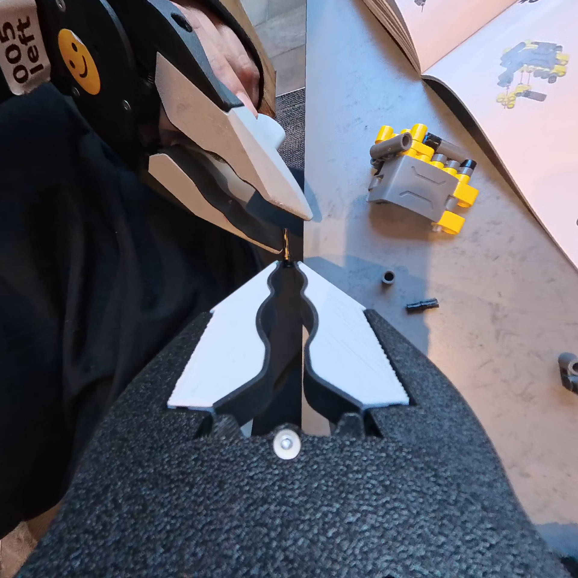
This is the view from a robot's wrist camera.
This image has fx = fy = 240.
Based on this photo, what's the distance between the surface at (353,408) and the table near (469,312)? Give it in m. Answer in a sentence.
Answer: From the surface at (353,408) to the table near (469,312) it is 0.110 m.
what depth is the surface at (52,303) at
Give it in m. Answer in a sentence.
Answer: The depth of the surface at (52,303) is 0.155 m.
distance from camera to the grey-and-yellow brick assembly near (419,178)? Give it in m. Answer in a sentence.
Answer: The grey-and-yellow brick assembly near (419,178) sits 0.125 m from the camera.
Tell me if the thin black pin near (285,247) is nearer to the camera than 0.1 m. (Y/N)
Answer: N.
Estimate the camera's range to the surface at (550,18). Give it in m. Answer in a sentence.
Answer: The z-distance from the camera to the surface at (550,18) is 0.114 m.
